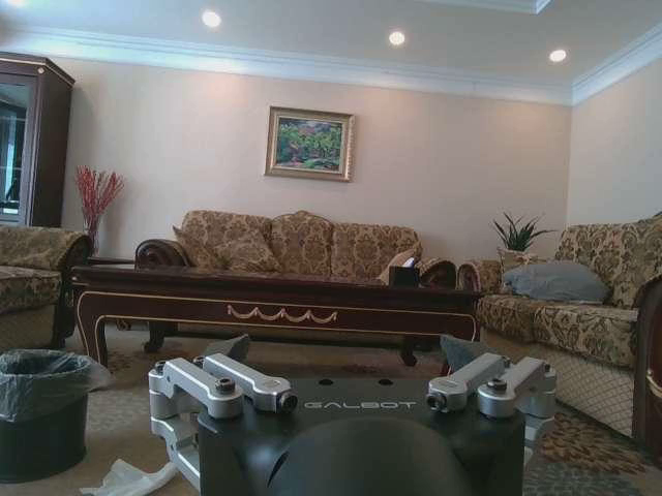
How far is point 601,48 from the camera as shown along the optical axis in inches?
132.39

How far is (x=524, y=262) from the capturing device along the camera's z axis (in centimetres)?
252.7

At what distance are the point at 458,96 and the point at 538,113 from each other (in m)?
0.828

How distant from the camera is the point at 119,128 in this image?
3692mm

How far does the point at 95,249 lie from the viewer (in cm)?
358.8

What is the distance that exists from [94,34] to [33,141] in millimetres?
1181

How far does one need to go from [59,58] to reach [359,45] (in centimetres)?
273.5

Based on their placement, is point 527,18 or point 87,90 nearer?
point 527,18

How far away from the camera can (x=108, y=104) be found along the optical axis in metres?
3.689

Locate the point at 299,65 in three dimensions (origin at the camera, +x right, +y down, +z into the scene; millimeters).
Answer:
(-243, -1761, 3806)

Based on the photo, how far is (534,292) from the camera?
2.171 m

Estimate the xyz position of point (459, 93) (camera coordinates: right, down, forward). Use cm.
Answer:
(131.3, -154.7, 392.5)

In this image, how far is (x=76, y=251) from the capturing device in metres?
2.300

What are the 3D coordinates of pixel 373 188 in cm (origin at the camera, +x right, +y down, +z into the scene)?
(46.2, -60.0, 385.2)

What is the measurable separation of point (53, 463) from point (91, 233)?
281.3 cm

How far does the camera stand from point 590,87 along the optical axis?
3.785 meters

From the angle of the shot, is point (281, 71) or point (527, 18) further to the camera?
point (281, 71)

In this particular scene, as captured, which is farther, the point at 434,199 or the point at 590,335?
the point at 434,199

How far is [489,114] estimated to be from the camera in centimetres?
394.3

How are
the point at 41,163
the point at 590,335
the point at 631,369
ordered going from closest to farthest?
1. the point at 631,369
2. the point at 590,335
3. the point at 41,163

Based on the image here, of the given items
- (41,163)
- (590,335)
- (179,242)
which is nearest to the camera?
(590,335)

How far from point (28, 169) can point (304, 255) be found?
2338 mm

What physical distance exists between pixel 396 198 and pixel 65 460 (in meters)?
3.290
